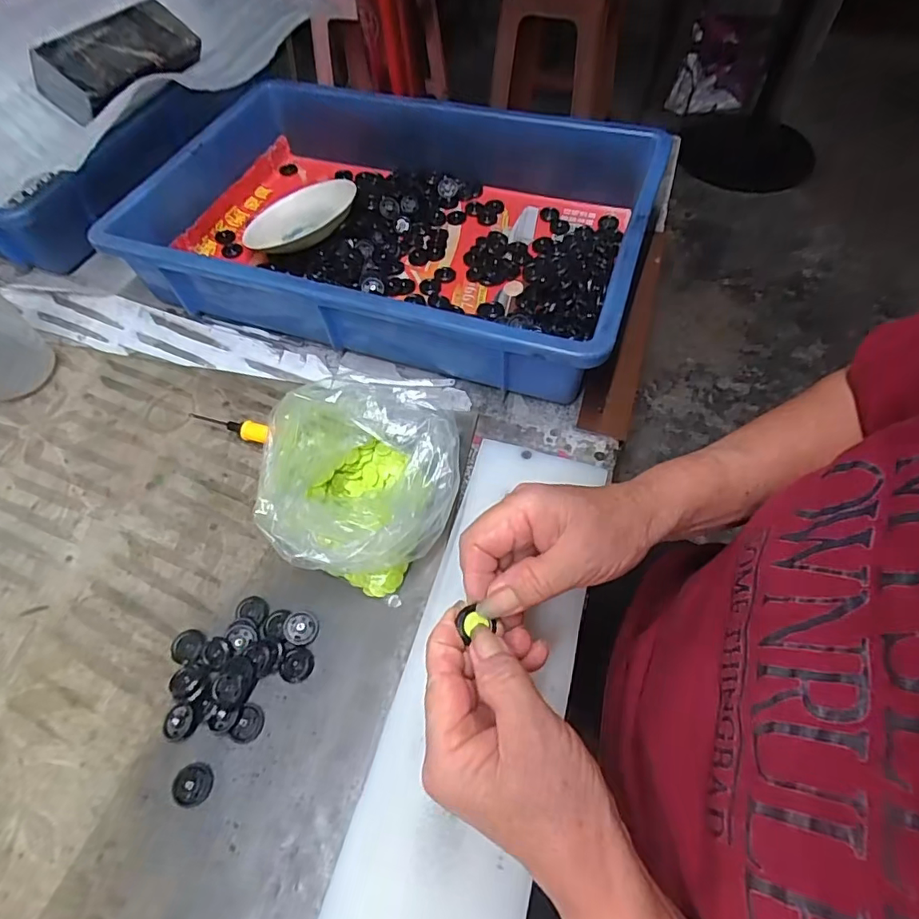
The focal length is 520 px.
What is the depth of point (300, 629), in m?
0.32
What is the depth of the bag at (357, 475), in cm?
34.3
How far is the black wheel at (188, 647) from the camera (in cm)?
31.9
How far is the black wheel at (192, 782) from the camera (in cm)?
28.1
